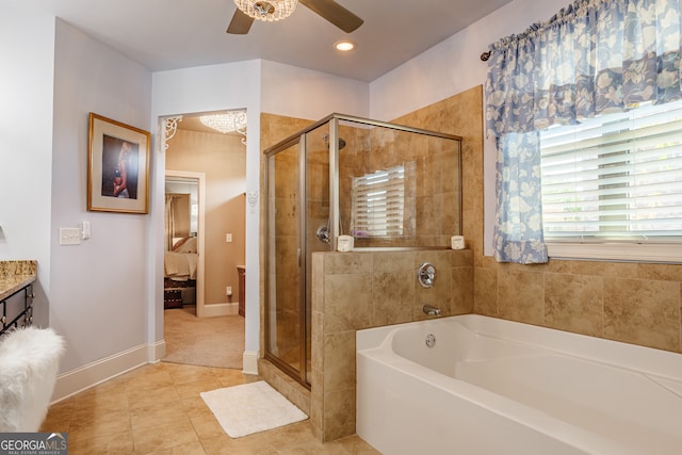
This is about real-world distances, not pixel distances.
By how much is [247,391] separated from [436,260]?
165cm

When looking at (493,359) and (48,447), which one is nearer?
(48,447)

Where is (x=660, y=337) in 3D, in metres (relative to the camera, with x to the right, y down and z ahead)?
(1.51, 0.52, 1.84)

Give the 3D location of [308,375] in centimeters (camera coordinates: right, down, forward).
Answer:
(-22, 99, 259)

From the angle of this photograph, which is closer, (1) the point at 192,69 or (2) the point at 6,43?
(2) the point at 6,43

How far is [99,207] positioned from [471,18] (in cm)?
309

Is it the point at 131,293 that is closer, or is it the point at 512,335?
the point at 512,335

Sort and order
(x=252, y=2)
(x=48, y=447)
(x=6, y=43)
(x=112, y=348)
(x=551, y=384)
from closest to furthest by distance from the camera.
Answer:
(x=48, y=447)
(x=252, y=2)
(x=551, y=384)
(x=6, y=43)
(x=112, y=348)

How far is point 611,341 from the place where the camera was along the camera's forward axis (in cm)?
201

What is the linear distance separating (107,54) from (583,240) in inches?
143

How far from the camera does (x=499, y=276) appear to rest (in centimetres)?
258

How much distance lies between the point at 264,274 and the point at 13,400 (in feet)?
7.43

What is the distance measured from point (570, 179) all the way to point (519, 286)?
2.32 ft

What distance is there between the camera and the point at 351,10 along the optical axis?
264 centimetres

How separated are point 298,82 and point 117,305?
8.10ft

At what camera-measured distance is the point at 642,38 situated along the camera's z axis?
1830mm

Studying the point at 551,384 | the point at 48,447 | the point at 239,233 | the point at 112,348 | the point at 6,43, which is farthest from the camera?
the point at 239,233

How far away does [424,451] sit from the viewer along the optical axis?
174cm

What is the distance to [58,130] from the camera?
106 inches

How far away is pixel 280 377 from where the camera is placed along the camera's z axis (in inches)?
111

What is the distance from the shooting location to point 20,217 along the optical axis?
2.58 m

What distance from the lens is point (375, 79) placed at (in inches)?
152

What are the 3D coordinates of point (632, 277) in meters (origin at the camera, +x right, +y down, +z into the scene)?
(1.45, 0.25, 1.93)
